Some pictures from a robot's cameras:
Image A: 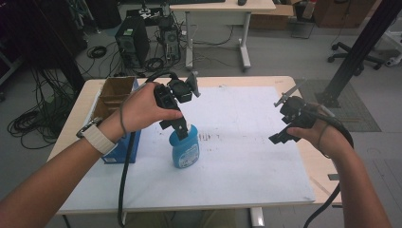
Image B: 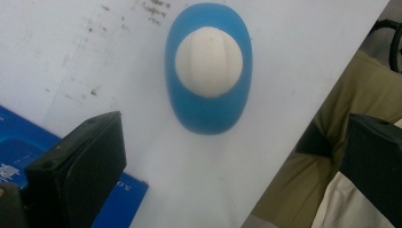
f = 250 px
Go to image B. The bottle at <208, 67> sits 11.2 centimetres from the camera.
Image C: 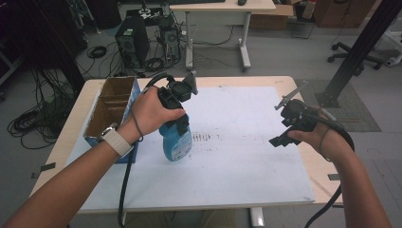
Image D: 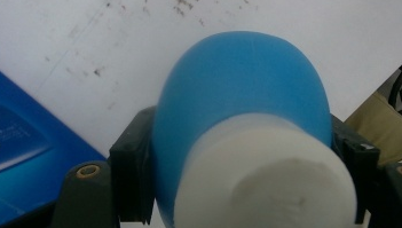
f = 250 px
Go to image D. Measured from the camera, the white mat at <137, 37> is 27.8 centimetres away.
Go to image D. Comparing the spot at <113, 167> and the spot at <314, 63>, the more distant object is the spot at <314, 63>.
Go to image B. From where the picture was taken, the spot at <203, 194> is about 34.0 centimetres away.
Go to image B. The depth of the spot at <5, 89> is 31.5 centimetres.
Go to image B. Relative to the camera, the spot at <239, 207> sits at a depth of 34.4 centimetres.
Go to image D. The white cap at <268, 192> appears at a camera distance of 5.4 centimetres.
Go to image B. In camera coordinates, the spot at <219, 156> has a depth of 32.9 centimetres.
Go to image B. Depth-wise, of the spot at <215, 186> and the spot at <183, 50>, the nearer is the spot at <183, 50>.
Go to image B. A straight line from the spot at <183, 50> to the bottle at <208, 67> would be 1.4 centimetres long.
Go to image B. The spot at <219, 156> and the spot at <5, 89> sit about 28.4 centimetres from each other.
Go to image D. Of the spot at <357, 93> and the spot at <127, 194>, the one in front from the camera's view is the spot at <127, 194>.
